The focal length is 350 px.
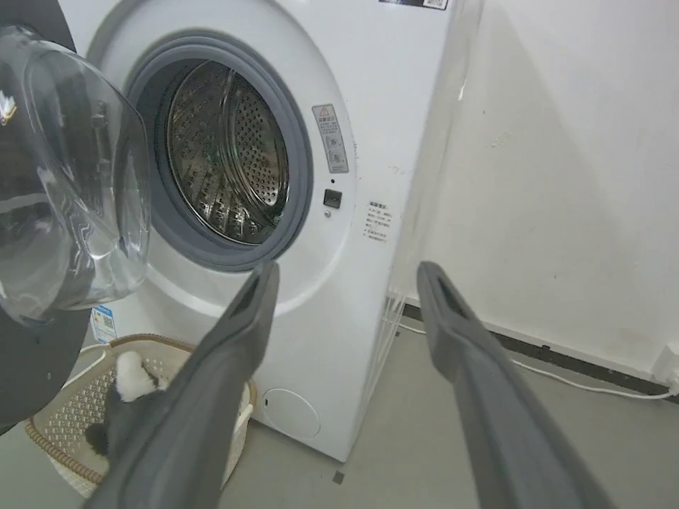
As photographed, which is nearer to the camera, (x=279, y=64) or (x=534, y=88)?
(x=279, y=64)

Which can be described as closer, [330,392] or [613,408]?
[330,392]

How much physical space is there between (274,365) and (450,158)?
63.0 cm

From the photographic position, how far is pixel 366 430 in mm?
696

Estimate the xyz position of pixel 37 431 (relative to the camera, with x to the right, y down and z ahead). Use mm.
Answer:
(-398, 234, 440)

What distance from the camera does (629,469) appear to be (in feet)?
2.22

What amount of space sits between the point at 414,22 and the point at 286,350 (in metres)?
0.46

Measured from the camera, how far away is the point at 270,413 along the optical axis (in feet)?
2.03

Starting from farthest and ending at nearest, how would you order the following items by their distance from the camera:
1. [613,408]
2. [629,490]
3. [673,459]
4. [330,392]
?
[613,408] → [673,459] → [629,490] → [330,392]

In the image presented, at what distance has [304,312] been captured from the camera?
0.50 m

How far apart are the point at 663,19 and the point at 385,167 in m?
0.70

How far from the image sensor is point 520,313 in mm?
928

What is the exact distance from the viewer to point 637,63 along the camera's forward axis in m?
0.66

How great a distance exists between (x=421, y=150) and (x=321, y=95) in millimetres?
134

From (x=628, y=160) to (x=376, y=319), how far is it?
26.97 inches

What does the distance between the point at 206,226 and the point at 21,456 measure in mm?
483

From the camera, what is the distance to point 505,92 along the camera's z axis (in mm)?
761

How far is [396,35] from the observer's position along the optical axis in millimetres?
339

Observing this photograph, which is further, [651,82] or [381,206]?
[651,82]

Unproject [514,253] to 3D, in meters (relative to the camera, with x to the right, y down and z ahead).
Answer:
(0.441, -0.003, 0.878)

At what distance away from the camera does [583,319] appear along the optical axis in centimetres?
87.2

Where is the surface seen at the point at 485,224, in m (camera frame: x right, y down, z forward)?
(0.368, -0.077, 0.880)

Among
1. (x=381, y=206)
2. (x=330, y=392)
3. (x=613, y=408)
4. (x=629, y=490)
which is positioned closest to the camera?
(x=381, y=206)
